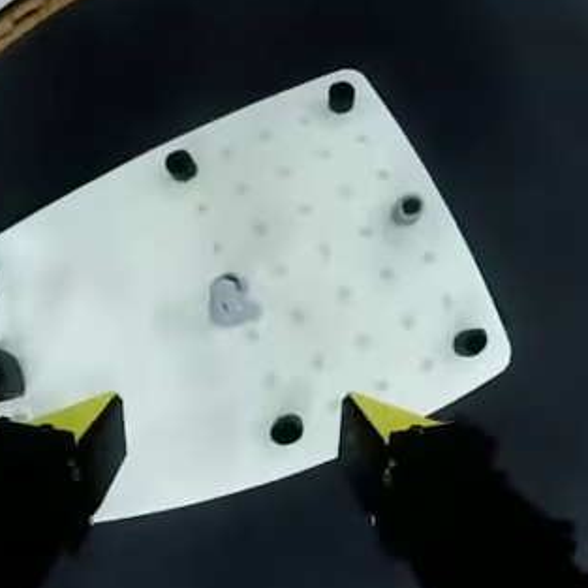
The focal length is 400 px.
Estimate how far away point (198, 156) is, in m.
0.18
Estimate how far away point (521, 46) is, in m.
0.18
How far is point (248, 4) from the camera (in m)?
0.21
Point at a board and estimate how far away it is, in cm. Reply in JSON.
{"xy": [145, 252], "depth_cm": 17.5}
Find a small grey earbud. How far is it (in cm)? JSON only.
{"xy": [232, 301], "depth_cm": 13.6}
